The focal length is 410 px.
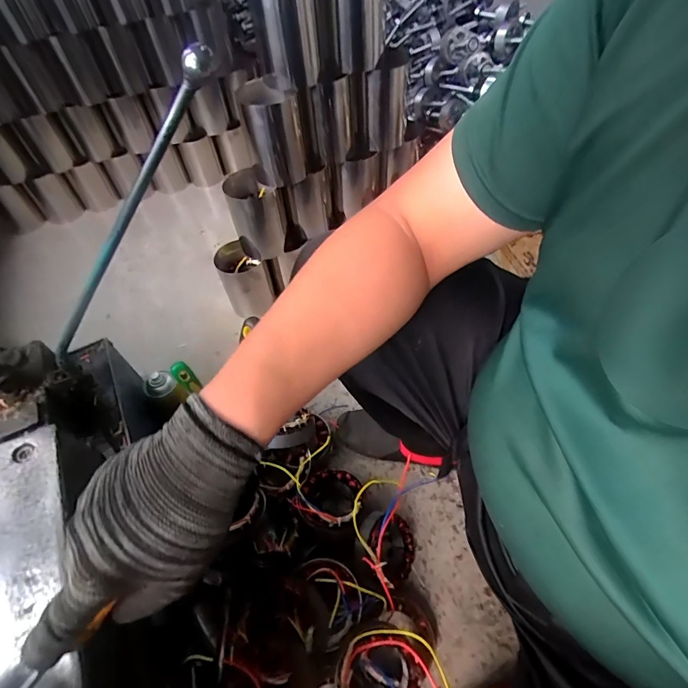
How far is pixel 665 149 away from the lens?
0.192 metres

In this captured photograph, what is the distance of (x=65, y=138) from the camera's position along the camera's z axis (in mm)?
1182

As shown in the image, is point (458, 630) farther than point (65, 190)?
No

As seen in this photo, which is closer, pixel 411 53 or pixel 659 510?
pixel 659 510

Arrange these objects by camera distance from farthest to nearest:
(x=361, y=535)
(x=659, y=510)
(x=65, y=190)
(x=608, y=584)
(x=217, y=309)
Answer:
(x=65, y=190)
(x=217, y=309)
(x=361, y=535)
(x=608, y=584)
(x=659, y=510)

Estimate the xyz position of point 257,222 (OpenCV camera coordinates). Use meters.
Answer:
(-0.194, -0.273, 0.919)

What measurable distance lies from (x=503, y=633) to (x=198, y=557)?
0.604 m

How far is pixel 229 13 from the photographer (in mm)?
1492

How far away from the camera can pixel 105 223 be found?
1420mm

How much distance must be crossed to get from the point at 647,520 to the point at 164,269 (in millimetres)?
1199

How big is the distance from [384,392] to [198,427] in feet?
0.913

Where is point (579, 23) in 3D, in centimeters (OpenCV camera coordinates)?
(13.3, -18.1, 23.1)

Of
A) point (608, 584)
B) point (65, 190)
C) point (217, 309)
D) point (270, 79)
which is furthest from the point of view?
point (65, 190)

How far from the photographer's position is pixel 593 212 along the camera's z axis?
23.7cm

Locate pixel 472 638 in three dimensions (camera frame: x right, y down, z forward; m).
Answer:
(0.201, 0.460, 0.638)

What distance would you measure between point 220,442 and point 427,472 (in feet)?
2.019

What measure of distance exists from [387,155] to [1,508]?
92.4 cm

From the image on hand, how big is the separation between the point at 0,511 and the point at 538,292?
48.1 centimetres

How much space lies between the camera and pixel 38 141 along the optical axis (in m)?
1.154

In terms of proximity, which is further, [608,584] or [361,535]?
[361,535]

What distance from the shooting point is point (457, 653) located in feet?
2.063

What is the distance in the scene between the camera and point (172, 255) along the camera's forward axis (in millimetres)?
1173

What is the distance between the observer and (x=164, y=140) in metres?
0.372
